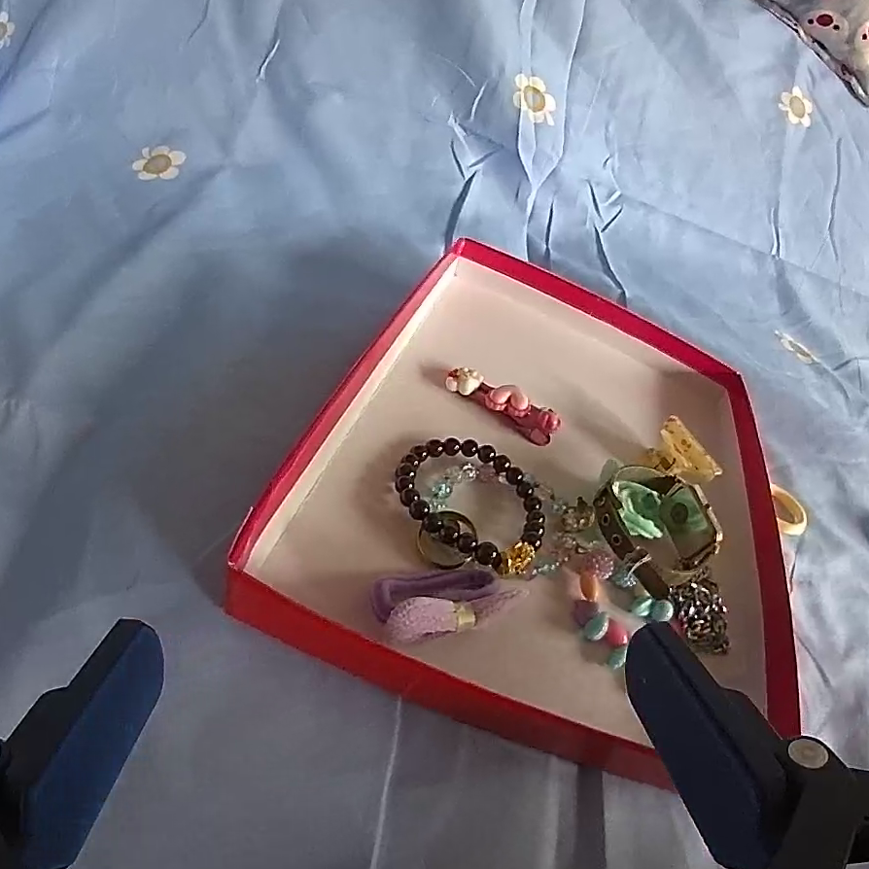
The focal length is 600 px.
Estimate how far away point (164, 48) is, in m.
0.430
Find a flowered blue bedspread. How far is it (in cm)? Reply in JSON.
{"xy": [52, 157], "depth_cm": 42.8}
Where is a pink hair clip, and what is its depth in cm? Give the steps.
Location: (538, 421)
Opposite edges: (454, 369), (554, 433)
Span in the image = √((554 - 454)² + (433 - 369)²) = 119 px
Actual span ≈ 5.8 cm
Depth = focal length × actual span / span in the image = 600 × 5.8 / 119 = 29.2 cm
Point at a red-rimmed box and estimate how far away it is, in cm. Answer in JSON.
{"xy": [327, 526], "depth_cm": 21.8}
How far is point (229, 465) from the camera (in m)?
0.244
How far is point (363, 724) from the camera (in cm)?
17.4
